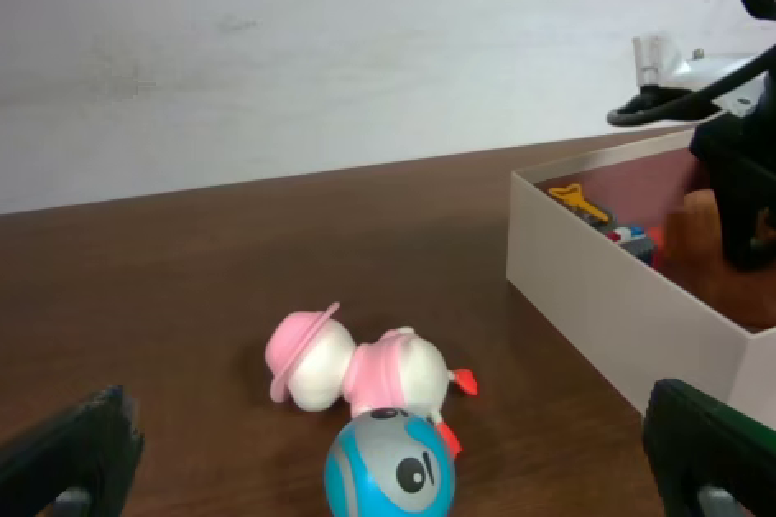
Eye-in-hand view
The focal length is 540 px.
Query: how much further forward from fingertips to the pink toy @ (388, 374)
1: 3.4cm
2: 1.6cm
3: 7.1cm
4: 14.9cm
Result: 4
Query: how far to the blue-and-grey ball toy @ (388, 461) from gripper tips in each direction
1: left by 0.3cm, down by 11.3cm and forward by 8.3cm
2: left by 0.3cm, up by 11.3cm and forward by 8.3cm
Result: 1
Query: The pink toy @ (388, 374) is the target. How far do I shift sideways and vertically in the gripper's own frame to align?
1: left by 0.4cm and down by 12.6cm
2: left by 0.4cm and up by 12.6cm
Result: 1
